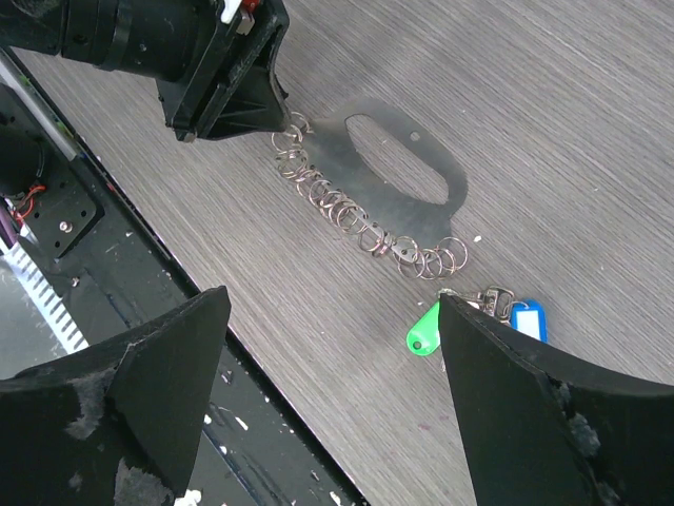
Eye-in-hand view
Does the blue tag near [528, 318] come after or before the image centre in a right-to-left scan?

before

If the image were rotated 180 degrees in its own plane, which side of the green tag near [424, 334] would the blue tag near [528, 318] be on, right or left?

left

